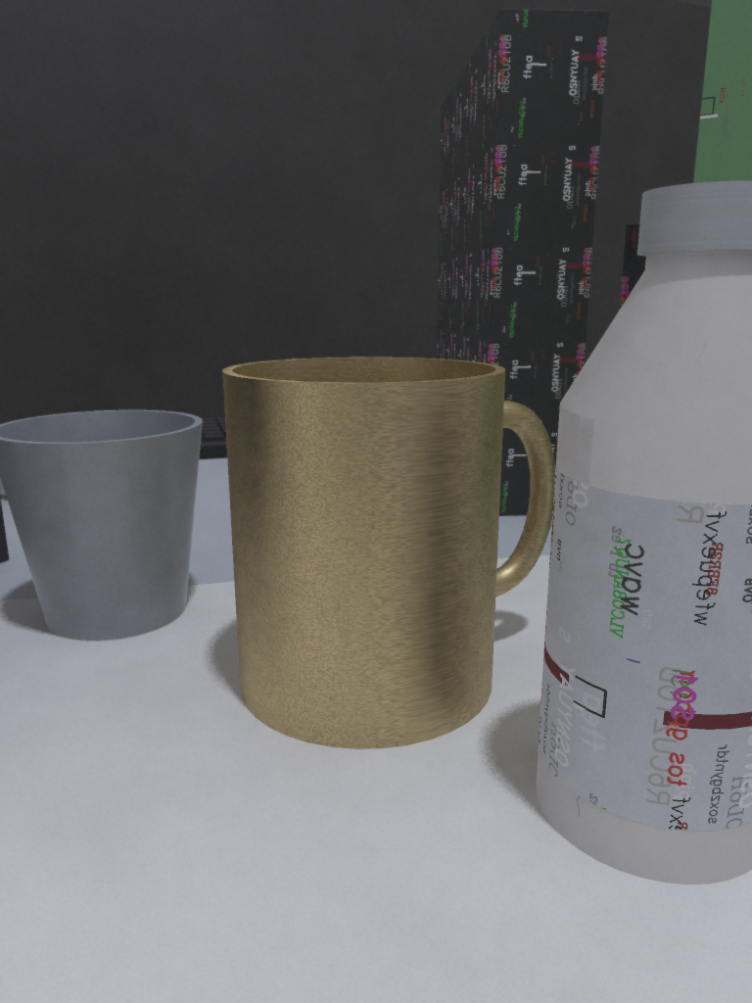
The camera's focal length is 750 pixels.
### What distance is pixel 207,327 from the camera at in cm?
98.8

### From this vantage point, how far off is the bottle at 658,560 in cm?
15.8

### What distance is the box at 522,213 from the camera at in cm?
42.3

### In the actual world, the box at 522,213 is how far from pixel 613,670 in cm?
32.5

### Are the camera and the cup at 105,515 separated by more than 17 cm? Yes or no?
yes

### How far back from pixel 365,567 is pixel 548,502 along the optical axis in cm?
7.4

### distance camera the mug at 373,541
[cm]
21.1

